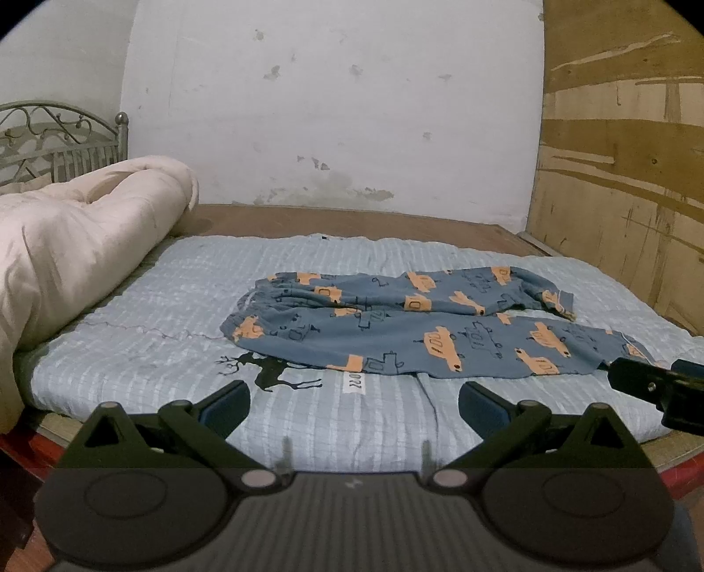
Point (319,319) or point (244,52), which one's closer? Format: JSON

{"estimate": "point (319,319)"}

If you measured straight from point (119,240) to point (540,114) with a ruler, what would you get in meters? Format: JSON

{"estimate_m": 1.89}

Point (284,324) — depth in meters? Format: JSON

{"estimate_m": 0.42}

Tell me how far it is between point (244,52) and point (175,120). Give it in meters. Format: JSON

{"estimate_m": 0.53}

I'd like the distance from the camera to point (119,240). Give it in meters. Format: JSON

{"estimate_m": 0.48}

